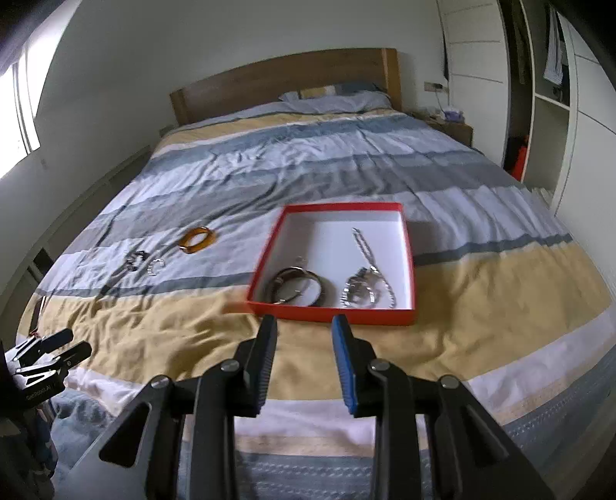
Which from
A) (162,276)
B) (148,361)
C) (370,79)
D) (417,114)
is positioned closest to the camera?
(148,361)

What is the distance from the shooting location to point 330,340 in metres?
0.262

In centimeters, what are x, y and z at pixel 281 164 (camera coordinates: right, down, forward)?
(-7.3, -30.1, 70.6)

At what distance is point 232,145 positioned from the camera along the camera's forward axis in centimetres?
103.3

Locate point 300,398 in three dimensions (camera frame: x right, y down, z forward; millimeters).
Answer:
(-5, 143, 212)

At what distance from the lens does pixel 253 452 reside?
17.0cm

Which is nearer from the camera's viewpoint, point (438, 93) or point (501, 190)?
point (501, 190)

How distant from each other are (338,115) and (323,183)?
1.027m

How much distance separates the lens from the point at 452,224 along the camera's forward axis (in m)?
0.356

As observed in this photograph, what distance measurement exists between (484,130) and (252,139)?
1559 mm

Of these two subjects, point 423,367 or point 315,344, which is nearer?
point 423,367

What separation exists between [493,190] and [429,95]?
169.0 cm

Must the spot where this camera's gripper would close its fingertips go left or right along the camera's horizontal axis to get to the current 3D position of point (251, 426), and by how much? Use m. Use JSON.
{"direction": "left", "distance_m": 0.055}

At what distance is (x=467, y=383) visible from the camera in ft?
0.597

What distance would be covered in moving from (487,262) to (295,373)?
315 millimetres

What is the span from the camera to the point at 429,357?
8.75 inches

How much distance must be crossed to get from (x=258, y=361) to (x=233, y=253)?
346 mm

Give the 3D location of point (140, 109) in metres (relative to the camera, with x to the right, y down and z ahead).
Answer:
(-1.526, -1.389, 1.465)

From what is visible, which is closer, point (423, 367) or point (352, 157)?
point (423, 367)

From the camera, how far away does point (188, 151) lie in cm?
117.2

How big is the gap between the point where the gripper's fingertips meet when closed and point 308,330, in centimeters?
15.8

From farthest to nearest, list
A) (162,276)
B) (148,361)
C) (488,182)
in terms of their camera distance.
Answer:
(488,182) → (162,276) → (148,361)

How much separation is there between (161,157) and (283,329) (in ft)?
4.782

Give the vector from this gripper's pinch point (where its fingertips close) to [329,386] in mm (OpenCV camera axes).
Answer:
(24, 95, 88)

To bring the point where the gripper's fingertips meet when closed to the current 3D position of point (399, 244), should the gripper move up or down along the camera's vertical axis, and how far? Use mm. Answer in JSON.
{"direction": "up", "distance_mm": 60}

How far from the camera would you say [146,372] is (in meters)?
0.241

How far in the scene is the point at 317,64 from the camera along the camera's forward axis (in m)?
1.317
